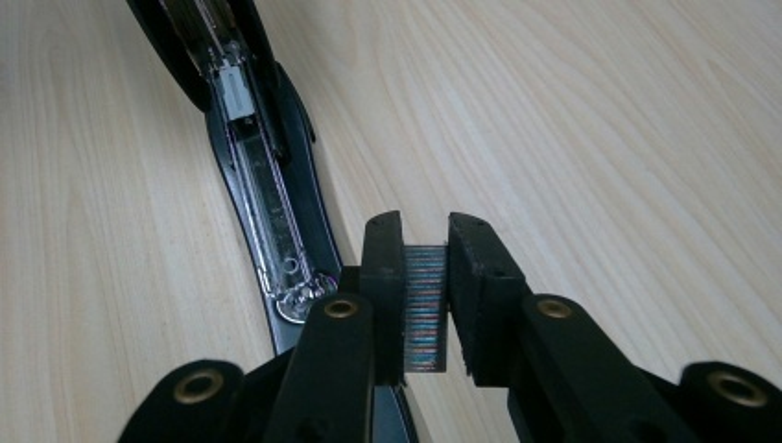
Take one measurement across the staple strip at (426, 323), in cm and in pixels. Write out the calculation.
True span ≈ 3.0 cm
Opposite edges: (426, 246), (426, 371)
Span in the image = 371 - 246 = 125 px
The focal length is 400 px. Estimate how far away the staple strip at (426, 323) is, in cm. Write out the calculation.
Distance = focal length · true span / span in the image = 400 · 3.0 / 125 = 9.6 cm
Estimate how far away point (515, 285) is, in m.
0.073
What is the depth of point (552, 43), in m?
0.238
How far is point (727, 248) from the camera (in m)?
0.195
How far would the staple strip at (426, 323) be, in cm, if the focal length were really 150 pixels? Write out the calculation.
Distance = focal length · true span / span in the image = 150 · 3.0 / 125 = 3.6 cm
